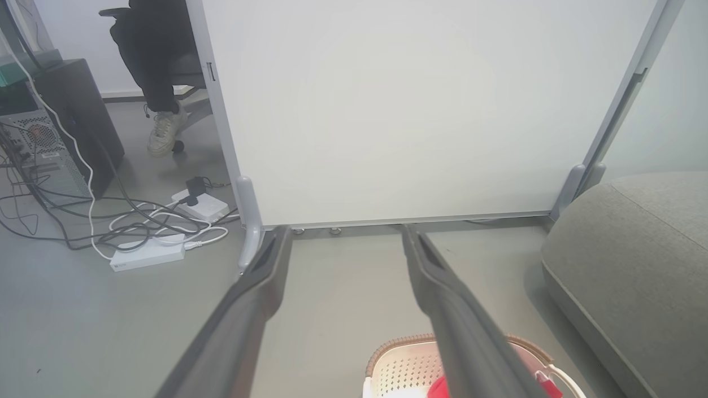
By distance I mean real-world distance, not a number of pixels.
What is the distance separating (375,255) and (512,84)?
0.557 meters

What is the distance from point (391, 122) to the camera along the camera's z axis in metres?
0.669

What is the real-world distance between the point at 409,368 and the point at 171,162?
1.402 meters

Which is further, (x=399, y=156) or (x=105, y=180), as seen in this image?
(x=105, y=180)

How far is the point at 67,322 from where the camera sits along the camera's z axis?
60.4 centimetres

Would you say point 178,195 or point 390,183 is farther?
point 178,195

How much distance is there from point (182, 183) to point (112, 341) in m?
0.732

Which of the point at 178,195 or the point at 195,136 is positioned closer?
the point at 178,195

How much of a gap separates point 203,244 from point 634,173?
137.1 cm

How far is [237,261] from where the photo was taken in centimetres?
78.7

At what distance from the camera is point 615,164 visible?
32.10 inches

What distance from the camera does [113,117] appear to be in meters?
1.943

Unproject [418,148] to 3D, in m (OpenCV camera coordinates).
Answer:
(0.166, -0.130, 0.715)

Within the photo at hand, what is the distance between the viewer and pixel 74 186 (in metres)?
0.986

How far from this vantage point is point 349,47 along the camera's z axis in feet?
1.876

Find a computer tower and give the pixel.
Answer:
(30, 144)

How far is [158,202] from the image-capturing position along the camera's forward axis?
3.417ft

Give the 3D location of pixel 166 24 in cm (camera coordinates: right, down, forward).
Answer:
(-76.4, -71.6, 111.7)
